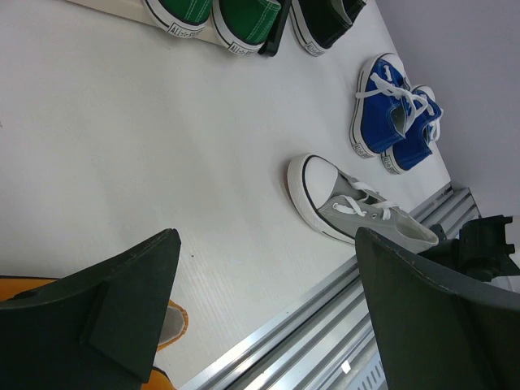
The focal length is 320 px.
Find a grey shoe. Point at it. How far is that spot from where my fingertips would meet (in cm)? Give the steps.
Where the fingertips would meet: at (266, 236), depth ~ 14.9 cm
Grey shoe: at (336, 203), depth ~ 40.7 cm
Forward = object depth - fingertip depth = 40.7 - 14.9 = 25.8 cm
Right of the fingertips ~ 9.2 cm
Down from the fingertips ~ -0.9 cm
Total distance = sqrt(forward**2 + right**2 + down**2) = sqrt(25.8**2 + 9.2**2 + (-0.9)**2) = 27.4 cm
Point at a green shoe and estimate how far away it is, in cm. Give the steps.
Pixel: (244, 22)
Opposite edges: (215, 27), (270, 27)
Apparent size = 270 - 215 = 55 px
True size ~ 6.5 cm
Depth = focal length * true size / apparent size = 320 * 6.5 / 55 = 37.8 cm
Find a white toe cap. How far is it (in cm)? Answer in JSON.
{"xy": [320, 176], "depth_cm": 40.1}
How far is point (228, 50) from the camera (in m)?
0.42
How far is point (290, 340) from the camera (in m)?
0.37
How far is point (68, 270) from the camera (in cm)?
26.1
